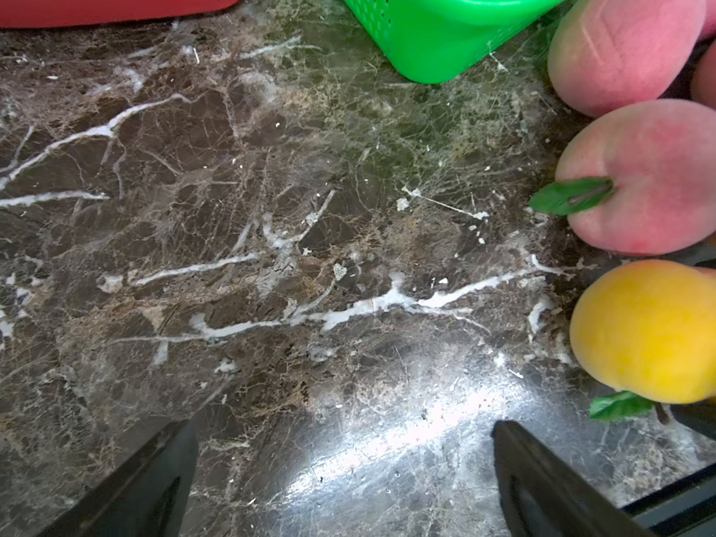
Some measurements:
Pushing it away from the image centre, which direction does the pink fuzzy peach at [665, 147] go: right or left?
right
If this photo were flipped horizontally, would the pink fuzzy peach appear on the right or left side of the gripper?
left
